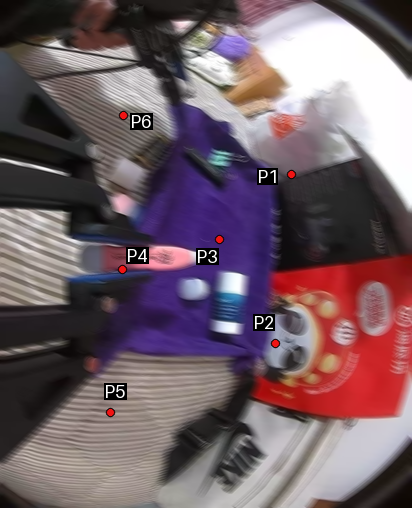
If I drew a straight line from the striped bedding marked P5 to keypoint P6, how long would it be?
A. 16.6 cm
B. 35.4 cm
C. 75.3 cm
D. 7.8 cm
B.
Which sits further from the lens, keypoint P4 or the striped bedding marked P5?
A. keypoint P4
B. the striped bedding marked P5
B.
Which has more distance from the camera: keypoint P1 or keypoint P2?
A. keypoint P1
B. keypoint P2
A.
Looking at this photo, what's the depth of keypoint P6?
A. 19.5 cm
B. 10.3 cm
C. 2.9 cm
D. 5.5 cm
A.
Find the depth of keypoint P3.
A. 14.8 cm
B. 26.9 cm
B.
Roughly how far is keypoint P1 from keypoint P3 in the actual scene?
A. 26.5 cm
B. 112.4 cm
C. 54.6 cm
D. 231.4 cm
A.
